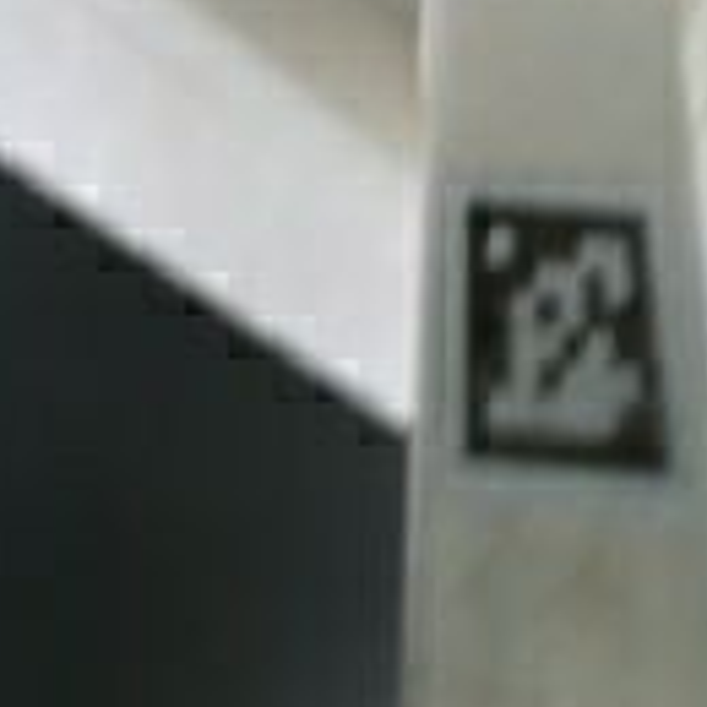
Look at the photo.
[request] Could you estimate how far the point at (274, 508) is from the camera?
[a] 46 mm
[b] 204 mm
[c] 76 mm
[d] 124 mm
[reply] [b] 204 mm
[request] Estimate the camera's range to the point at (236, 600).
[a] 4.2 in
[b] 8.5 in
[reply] [b] 8.5 in
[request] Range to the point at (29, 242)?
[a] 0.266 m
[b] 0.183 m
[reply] [b] 0.183 m
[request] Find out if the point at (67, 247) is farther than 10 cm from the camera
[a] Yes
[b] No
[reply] [a] Yes
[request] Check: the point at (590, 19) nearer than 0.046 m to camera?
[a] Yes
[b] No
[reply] [b] No
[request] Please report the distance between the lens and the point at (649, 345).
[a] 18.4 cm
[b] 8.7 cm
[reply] [b] 8.7 cm
